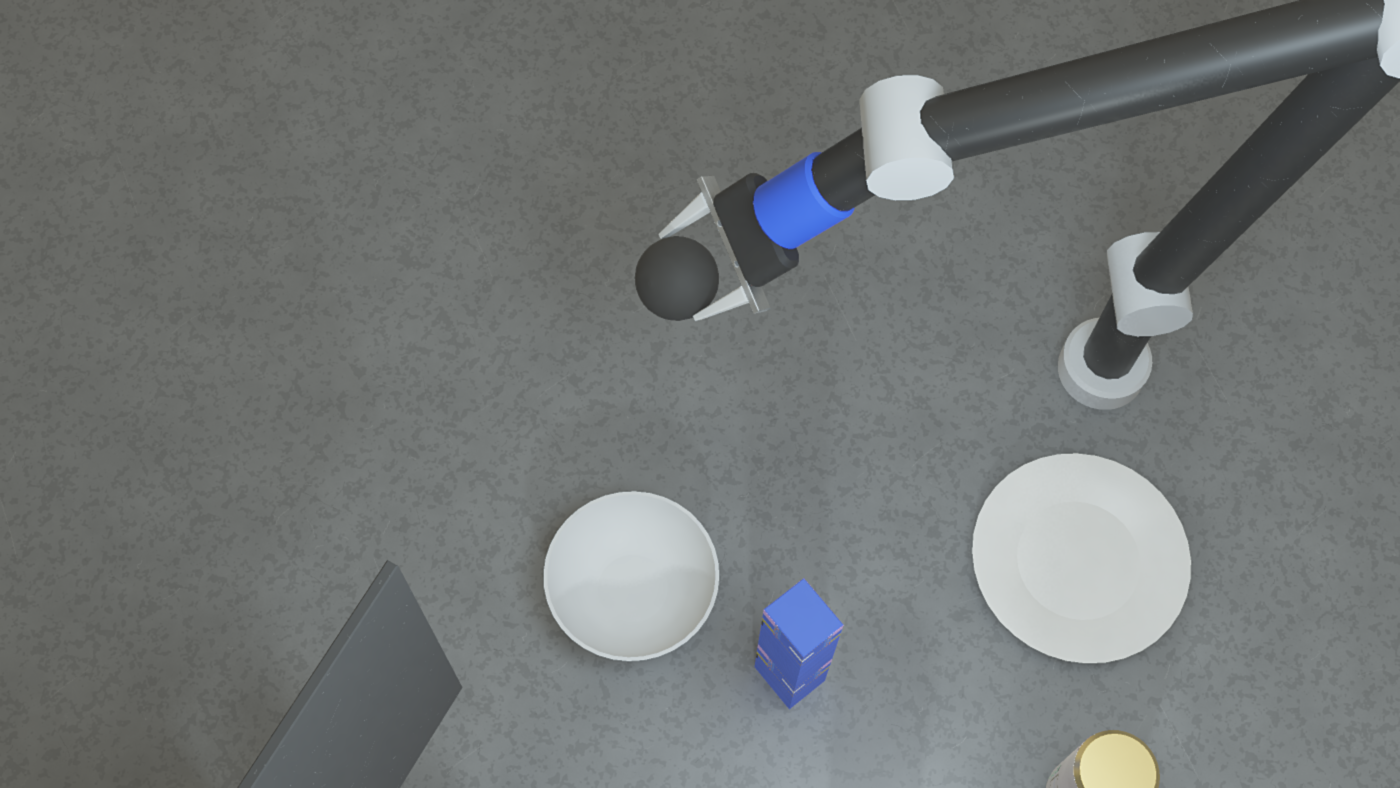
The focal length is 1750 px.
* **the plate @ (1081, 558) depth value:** 1.52 meters.
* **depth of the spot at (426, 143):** 1.68 meters.
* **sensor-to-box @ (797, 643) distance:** 1.30 meters.
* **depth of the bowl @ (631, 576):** 1.51 meters.
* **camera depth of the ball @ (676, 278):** 1.34 meters.
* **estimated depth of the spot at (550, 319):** 1.61 meters.
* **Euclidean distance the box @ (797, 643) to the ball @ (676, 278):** 0.29 meters.
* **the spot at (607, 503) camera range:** 1.50 meters.
